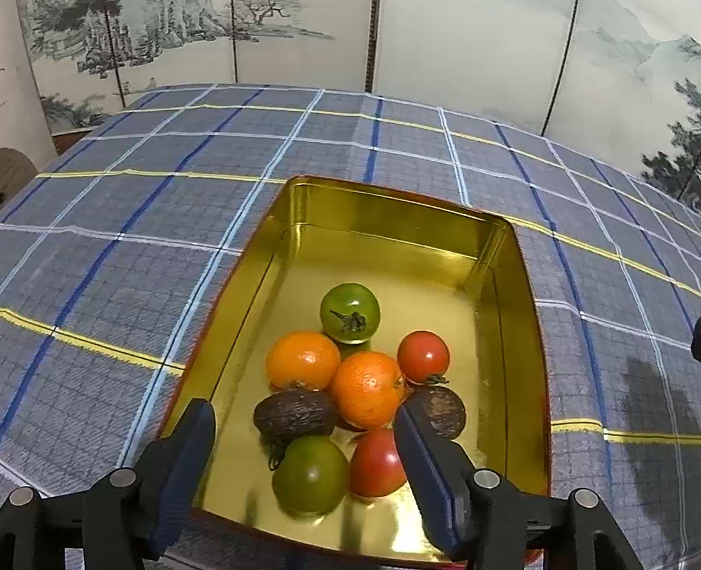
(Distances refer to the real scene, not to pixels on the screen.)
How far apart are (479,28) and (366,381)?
91.8cm

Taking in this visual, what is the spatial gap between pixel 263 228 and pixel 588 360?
262mm

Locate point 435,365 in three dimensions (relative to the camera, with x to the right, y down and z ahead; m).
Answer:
(0.049, 0.045, 0.199)

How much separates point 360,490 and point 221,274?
179 mm

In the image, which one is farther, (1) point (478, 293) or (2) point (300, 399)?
(1) point (478, 293)

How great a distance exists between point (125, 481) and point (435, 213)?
26.7cm

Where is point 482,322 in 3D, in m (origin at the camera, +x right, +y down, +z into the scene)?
(0.097, 0.026, 0.254)

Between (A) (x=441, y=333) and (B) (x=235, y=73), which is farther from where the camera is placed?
(B) (x=235, y=73)

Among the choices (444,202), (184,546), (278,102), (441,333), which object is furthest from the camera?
(278,102)

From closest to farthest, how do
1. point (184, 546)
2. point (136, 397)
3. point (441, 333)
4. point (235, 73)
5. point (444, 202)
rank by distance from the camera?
point (184, 546) → point (136, 397) → point (441, 333) → point (444, 202) → point (235, 73)

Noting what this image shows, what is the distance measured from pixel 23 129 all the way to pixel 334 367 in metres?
1.82

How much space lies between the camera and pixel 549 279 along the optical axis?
0.30 meters

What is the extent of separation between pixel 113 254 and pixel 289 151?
22.9 centimetres

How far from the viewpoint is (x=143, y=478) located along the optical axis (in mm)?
64

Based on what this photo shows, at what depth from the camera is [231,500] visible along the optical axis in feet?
0.50

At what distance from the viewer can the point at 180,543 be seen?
0.433ft

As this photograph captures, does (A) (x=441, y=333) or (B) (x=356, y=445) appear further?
(A) (x=441, y=333)

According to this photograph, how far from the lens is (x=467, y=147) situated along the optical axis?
0.47 m

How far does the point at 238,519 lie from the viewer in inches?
5.79

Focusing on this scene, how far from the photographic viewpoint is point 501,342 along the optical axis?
0.795ft

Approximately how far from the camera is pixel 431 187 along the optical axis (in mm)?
375

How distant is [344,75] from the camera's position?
0.87 m

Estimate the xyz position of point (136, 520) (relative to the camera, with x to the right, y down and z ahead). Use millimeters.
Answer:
(-43, 49, 54)
